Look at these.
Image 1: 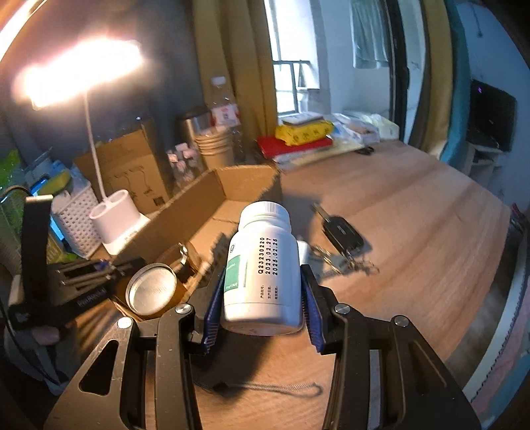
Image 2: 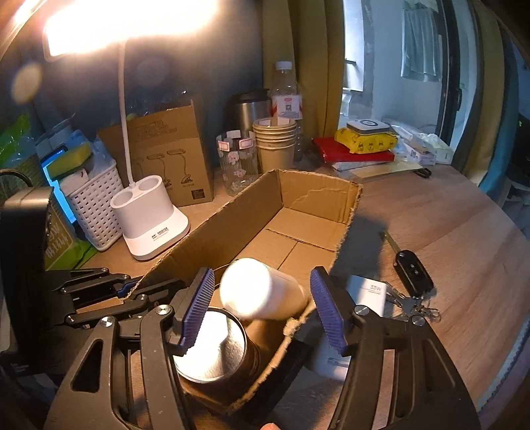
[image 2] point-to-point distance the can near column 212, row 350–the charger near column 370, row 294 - 14.6 centimetres
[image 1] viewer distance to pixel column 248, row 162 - 48.9 centimetres
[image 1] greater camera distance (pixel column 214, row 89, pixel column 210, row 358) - Pixel column 214, row 89
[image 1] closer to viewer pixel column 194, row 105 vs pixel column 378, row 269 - Pixel column 378, row 269
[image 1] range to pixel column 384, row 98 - 167.5 centimetres
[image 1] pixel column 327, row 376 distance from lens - 13.3 centimetres
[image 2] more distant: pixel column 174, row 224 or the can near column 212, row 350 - Pixel column 174, row 224
